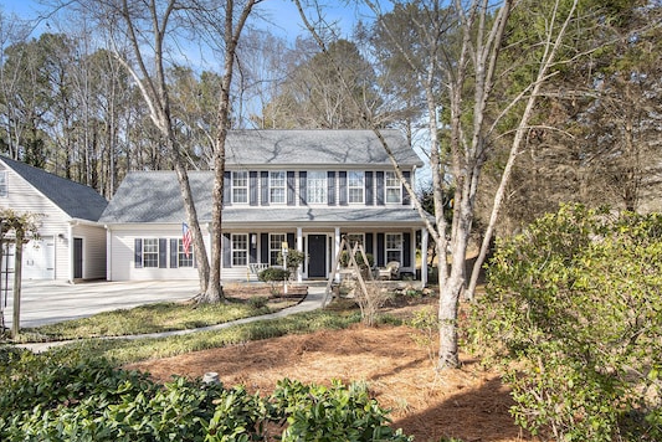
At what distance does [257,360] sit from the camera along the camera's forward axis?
5.48 metres

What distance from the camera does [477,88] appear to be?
5203 mm

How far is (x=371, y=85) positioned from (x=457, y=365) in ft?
26.6

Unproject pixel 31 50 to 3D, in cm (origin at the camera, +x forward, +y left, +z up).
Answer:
(2773, 2144, 1221)

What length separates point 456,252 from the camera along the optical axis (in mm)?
4953

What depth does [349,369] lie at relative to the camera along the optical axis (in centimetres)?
508

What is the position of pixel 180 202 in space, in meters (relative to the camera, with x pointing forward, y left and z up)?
(20.18, 7.77, 0.92)

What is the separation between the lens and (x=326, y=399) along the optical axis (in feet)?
6.59

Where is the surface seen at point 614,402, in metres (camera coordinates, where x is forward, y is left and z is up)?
(2.28, -1.56, -1.01)

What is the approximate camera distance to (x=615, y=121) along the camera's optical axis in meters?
11.1

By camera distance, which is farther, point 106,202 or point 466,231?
point 106,202

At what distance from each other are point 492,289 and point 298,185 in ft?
48.6

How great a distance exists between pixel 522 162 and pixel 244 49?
987 cm

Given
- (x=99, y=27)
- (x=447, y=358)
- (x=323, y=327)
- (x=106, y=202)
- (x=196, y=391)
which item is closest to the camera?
(x=196, y=391)

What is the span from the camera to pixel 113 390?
2236 millimetres

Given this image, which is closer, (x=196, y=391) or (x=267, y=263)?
(x=196, y=391)

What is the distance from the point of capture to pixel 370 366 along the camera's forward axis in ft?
17.1

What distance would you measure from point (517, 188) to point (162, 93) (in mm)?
11914

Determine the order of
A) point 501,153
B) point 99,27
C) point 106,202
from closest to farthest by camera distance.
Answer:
point 99,27
point 501,153
point 106,202

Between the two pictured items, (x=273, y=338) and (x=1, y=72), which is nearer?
(x=273, y=338)

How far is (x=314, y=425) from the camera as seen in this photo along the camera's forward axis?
5.44 feet

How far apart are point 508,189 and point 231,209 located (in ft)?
35.8

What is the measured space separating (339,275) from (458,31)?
11790 millimetres
